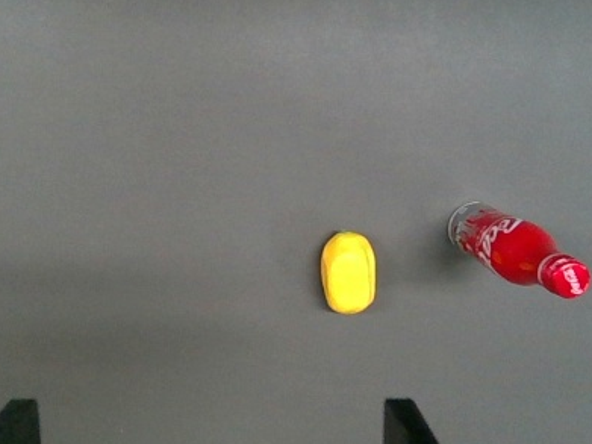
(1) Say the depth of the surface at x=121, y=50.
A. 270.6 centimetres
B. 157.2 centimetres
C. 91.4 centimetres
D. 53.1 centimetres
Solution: D.
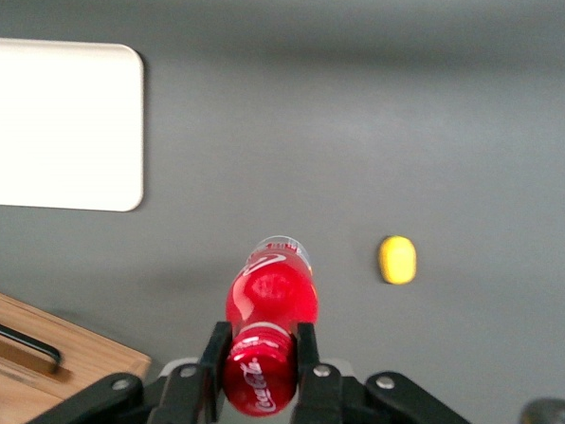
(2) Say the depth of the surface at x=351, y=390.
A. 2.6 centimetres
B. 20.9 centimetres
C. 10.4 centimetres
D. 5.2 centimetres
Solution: C.
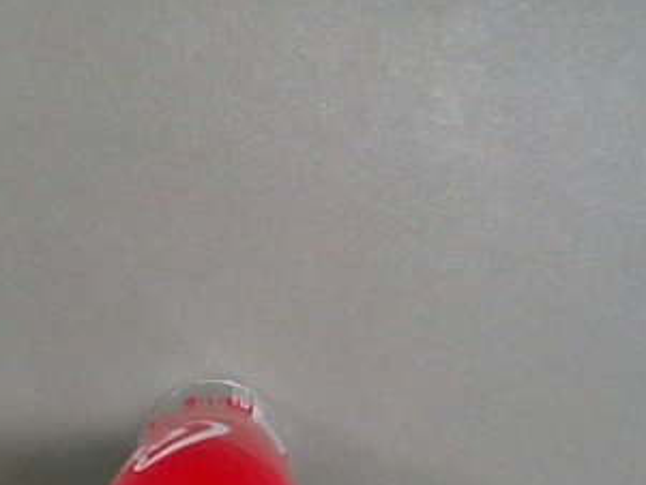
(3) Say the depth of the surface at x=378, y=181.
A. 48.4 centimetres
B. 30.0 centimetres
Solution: B.
